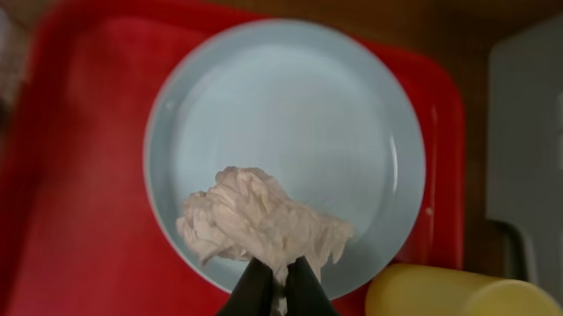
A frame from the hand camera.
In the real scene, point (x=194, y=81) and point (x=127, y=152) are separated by 6.4 cm, point to point.
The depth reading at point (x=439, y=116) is 23.1 cm.
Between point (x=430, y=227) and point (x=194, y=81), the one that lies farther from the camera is point (x=430, y=227).
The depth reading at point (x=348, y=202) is 20.6 cm.
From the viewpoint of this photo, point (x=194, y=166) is 18.8 cm away.
